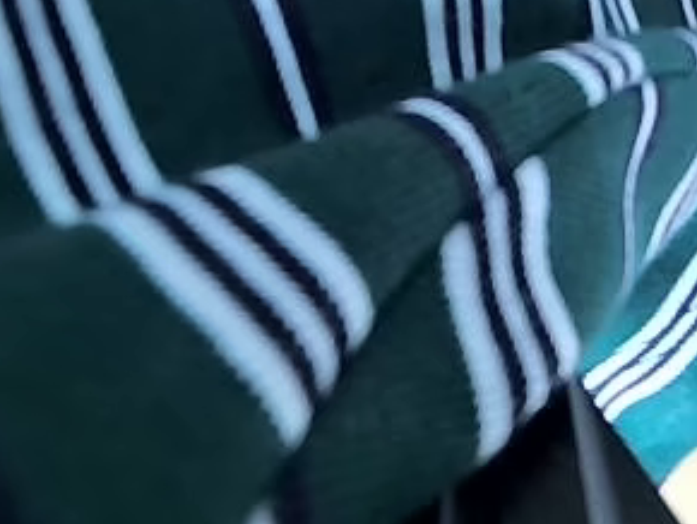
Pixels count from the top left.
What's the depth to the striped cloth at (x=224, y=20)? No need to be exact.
The depth at the striped cloth at (x=224, y=20) is 3 inches.
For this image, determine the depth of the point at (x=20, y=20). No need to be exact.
Along the camera's viewing axis, the point at (x=20, y=20) is 3 inches out.
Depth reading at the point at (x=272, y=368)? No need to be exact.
In this image, the depth of the point at (x=272, y=368) is roughly 3 inches.
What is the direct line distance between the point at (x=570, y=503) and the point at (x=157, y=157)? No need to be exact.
The real-world distance between the point at (x=570, y=503) and the point at (x=157, y=157) is approximately 2 inches.
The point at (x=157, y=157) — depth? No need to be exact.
Relative to the camera, the point at (x=157, y=157) sits at a depth of 3 inches.
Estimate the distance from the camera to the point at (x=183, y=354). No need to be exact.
The distance between the lens and the point at (x=183, y=354) is 3 inches.
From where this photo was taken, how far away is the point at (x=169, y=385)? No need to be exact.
From the lens, the point at (x=169, y=385) is about 3 inches away.
